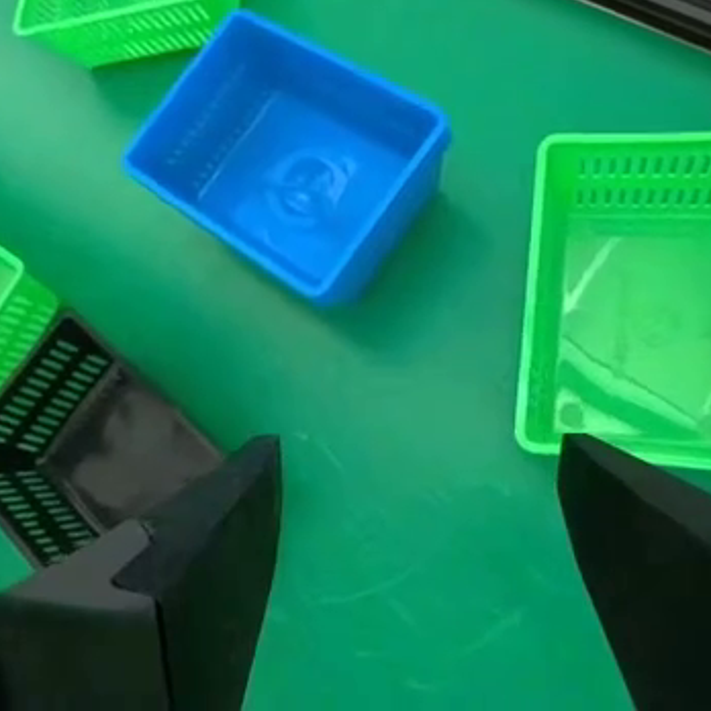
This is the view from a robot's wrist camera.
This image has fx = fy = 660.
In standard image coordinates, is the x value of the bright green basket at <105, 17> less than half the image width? yes
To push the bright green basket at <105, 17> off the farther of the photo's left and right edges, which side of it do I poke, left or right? left
